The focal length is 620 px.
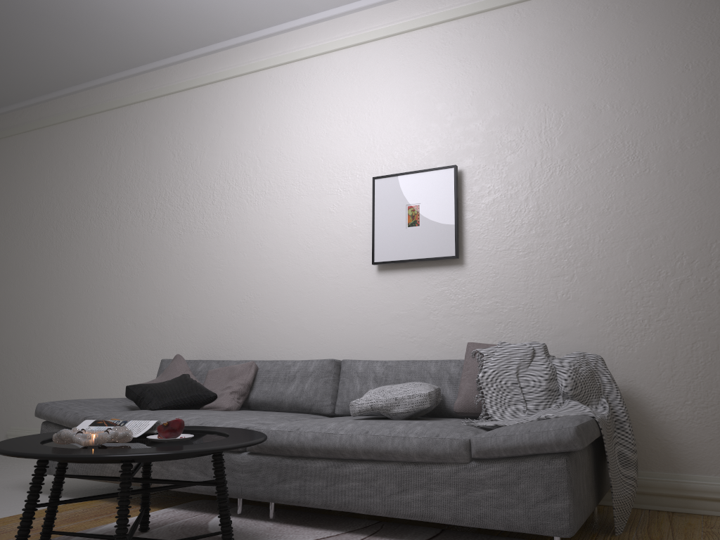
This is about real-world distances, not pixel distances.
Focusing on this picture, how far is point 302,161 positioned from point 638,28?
2.27 meters

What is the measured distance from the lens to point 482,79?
12.7 ft

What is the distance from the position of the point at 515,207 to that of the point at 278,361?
1.72 m

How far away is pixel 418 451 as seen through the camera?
2.48 metres

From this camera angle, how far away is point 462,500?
239 cm

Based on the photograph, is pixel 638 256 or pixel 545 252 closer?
pixel 638 256

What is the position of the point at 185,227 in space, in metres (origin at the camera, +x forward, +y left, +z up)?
(4.83, 1.54, 0.33)

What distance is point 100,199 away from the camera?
532cm

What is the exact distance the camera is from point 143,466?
8.59 feet

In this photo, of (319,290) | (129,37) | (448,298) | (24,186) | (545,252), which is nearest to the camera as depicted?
(545,252)

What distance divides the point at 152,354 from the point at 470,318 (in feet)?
8.45

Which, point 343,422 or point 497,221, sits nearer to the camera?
point 343,422

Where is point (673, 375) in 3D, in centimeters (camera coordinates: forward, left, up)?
(315, -146, -53)

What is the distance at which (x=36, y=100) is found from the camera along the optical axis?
586 cm

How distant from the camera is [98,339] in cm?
510

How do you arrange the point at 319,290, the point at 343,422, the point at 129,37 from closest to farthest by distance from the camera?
the point at 343,422
the point at 319,290
the point at 129,37

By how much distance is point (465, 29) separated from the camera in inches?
156

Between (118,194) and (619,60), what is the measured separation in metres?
3.99

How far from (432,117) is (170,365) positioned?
2.35 metres

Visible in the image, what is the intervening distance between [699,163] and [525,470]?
195 cm

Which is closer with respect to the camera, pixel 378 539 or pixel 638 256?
pixel 378 539

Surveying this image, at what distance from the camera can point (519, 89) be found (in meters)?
3.74

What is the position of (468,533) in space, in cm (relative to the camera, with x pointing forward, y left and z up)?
(263, -35, -111)
